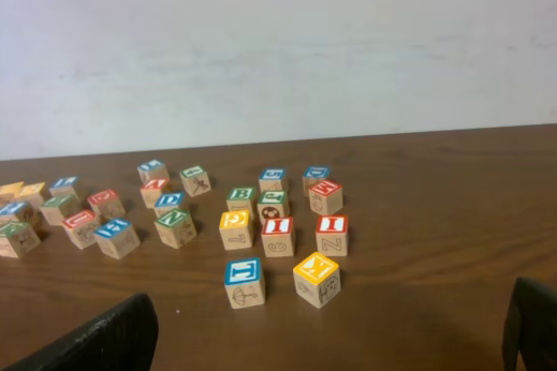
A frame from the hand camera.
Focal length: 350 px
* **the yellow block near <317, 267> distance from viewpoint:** 12 in
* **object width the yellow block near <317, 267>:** 1 in
